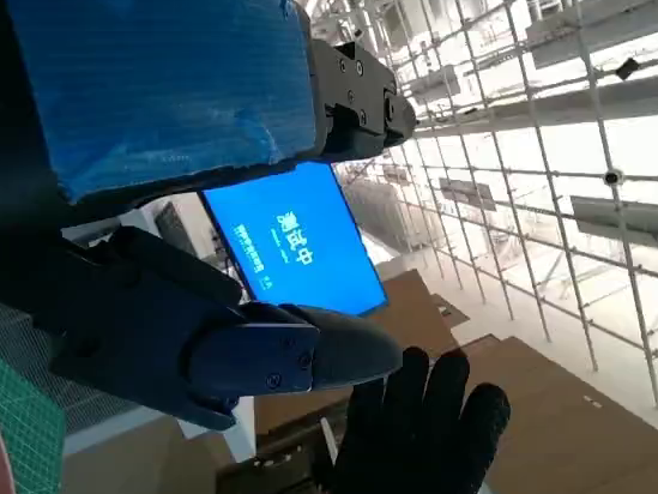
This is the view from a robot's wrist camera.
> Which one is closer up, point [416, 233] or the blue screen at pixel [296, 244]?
The blue screen at pixel [296, 244]
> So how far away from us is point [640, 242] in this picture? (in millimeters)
2925 mm
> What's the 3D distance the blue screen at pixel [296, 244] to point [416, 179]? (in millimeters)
4385 mm
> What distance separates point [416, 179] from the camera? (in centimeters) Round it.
542 cm
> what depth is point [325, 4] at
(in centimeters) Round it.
506 cm
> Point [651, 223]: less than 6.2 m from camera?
Yes
